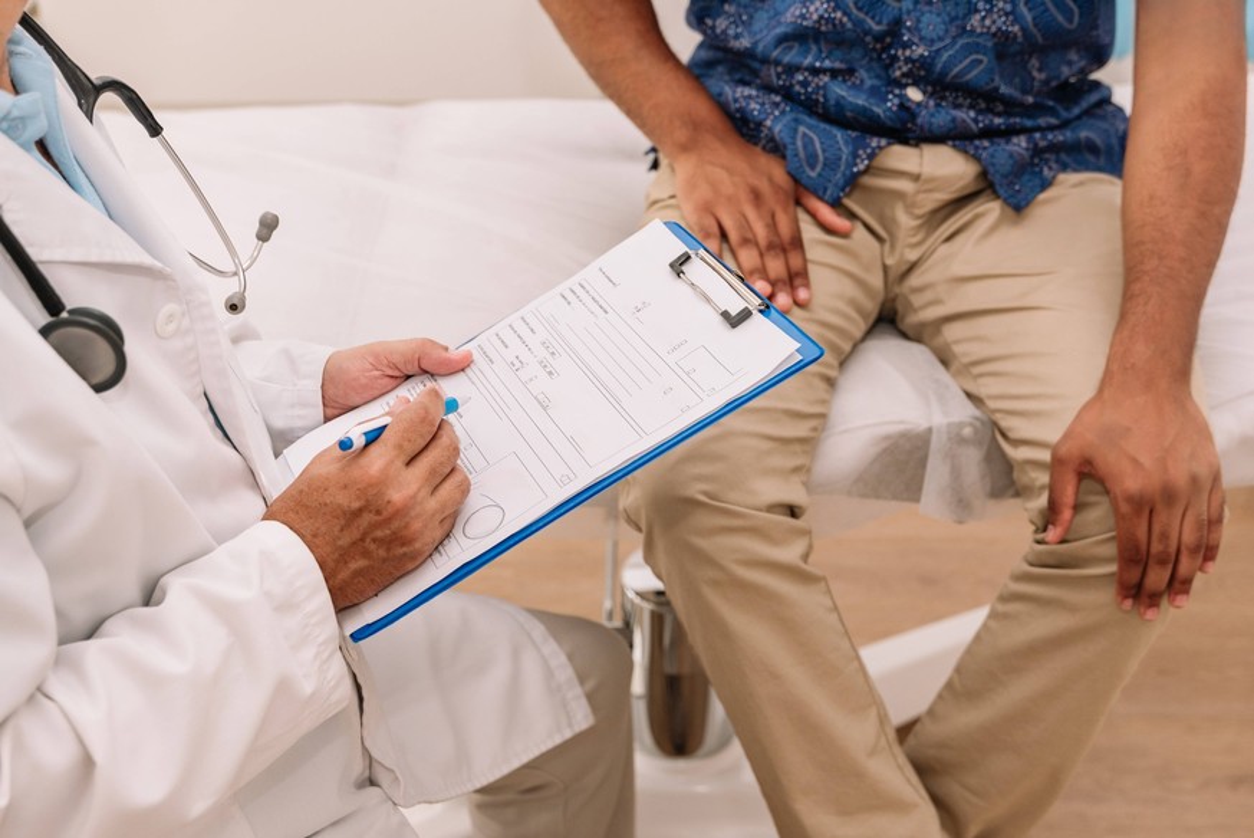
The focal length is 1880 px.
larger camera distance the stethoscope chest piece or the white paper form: The white paper form.
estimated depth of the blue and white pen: 105.7 centimetres.
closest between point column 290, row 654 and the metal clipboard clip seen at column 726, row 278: Point column 290, row 654.
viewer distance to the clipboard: 104.9 centimetres.
